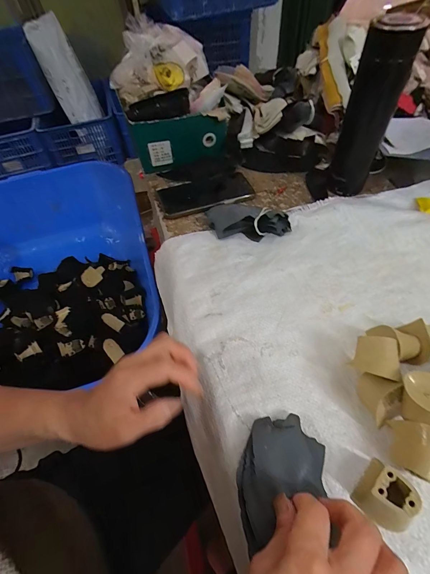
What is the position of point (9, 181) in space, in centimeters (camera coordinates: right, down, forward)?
(-51.0, -26.1, 71.0)

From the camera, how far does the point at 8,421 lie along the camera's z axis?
260 mm

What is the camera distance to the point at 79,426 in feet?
0.824

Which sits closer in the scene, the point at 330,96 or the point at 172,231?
the point at 172,231

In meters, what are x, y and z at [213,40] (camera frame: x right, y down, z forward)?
(-0.009, -1.330, 1.545)

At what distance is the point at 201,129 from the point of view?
53.3cm

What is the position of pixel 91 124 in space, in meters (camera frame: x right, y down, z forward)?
(-0.693, -0.911, 1.606)

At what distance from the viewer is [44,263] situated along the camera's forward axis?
32.34 inches

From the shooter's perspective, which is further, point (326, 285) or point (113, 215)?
point (113, 215)

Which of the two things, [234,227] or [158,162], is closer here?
[234,227]

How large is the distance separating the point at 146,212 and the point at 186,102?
605 millimetres

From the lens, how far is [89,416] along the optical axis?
24.6cm

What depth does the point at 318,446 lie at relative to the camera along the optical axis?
273mm

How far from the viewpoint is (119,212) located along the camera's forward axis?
0.802 meters

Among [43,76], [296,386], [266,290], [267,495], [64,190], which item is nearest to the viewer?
[267,495]

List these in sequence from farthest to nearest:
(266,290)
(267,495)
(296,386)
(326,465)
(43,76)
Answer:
(43,76) > (266,290) > (296,386) > (326,465) > (267,495)

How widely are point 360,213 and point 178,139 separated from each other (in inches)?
13.74

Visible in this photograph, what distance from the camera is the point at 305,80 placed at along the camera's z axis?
61.4 cm

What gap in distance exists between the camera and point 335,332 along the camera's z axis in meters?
0.351

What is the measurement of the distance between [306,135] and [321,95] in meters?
0.075

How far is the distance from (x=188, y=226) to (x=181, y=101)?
0.806ft

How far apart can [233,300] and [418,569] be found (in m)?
0.291

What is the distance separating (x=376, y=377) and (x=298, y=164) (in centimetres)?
43.2
